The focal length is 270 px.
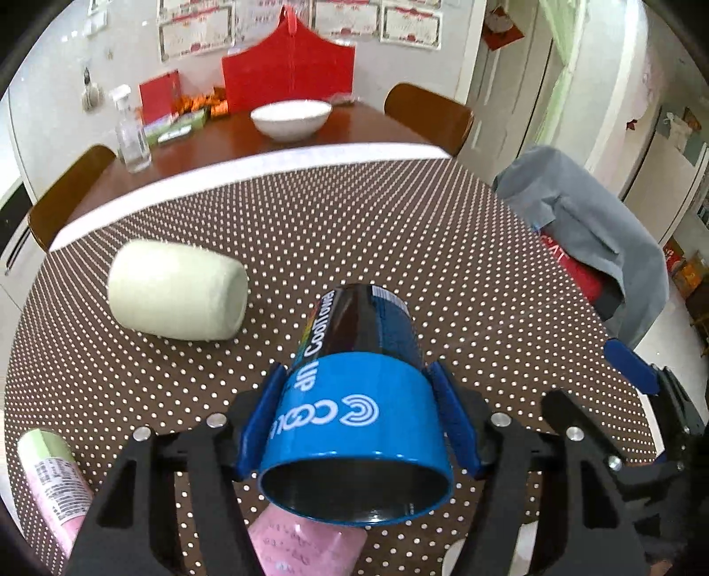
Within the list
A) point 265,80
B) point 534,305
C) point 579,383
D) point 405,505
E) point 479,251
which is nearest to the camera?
point 405,505

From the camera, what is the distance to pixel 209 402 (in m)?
0.174

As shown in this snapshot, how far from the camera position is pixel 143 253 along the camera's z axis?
15.8 cm

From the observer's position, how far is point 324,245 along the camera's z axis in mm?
281

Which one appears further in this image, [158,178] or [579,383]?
[158,178]

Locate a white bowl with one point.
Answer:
[290, 118]

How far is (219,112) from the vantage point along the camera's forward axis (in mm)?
623

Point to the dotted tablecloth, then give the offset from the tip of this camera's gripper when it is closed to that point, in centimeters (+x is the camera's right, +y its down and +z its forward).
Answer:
(399, 248), offset (4.6, -8.6, 15.6)

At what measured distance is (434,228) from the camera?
12.37 inches

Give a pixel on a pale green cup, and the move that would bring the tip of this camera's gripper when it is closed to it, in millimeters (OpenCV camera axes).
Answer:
(177, 297), offset (-121, -34, 26)

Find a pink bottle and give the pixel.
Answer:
(49,479)

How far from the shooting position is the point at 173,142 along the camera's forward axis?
50.8cm

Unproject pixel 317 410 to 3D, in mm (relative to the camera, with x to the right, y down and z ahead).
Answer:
(-11, 34, 75)

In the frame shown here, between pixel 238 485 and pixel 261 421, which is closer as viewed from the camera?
pixel 261 421

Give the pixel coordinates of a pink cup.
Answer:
[306,550]

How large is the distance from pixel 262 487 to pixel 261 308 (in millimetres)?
172

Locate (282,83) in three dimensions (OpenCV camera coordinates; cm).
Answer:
(-22.6, -65.7, 62.8)

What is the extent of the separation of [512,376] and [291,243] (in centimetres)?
25.3

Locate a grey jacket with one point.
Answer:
(590, 231)

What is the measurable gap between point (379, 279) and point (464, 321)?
0.089 metres

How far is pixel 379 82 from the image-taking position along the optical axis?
876mm

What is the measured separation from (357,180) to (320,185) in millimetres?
55

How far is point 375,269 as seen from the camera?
10.48 inches
